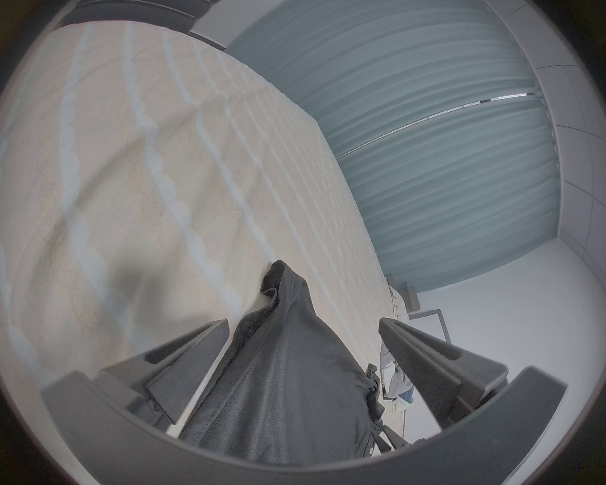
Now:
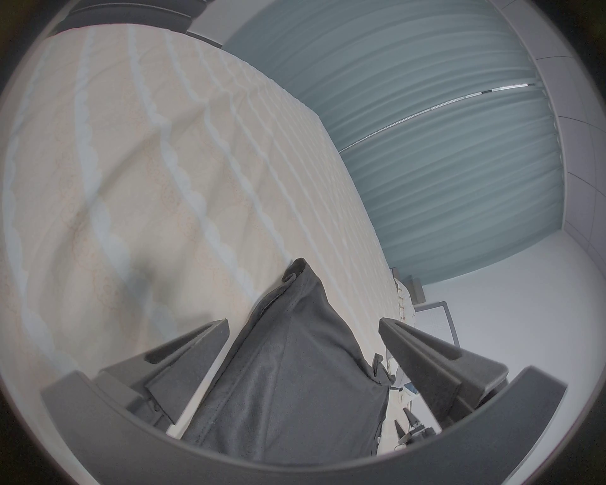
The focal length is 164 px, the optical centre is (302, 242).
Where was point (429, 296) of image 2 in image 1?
[423, 304]
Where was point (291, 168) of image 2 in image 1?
[286, 175]
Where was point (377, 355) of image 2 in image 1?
[371, 365]
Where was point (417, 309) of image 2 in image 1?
[411, 316]
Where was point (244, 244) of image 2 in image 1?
[232, 259]
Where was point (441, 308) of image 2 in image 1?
[436, 316]
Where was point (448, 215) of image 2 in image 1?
[444, 224]
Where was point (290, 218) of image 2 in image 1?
[283, 229]
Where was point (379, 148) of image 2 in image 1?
[377, 156]
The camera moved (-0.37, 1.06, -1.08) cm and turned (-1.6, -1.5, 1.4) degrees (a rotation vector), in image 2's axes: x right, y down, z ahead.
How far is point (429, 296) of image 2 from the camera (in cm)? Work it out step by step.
Same point in image 1: (423, 304)
Lens distortion: too large to triangulate
Estimated depth ~ 144.5 cm
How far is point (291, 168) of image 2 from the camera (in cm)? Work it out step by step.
Same point in image 1: (286, 175)
Lens distortion: small
Corrected for the turn = (286, 175) rotated by (1.6, 1.5, -1.4) degrees = (288, 170)
Disparity in x = 288 - 291 = -3 px, too small to triangulate
Estimated depth ~ 30.7 cm
